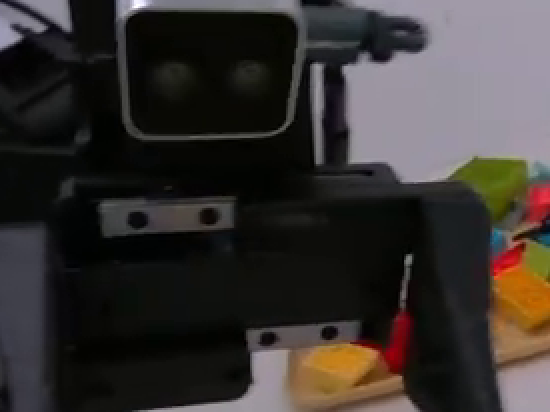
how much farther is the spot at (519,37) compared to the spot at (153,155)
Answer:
23.2 inches
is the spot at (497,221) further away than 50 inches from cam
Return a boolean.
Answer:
false
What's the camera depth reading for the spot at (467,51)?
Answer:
33.0 inches
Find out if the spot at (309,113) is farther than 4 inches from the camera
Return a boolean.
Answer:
true
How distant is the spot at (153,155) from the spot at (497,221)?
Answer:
19.9 inches
